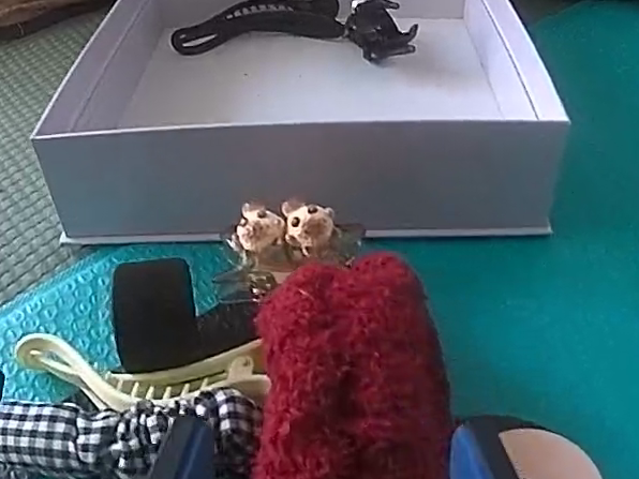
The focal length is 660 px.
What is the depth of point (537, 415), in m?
0.23
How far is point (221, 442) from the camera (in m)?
0.19
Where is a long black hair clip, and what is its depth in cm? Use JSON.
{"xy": [313, 18], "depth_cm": 40.8}
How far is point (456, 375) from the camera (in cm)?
24.3
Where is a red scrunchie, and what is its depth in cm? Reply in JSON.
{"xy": [348, 473], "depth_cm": 16.0}
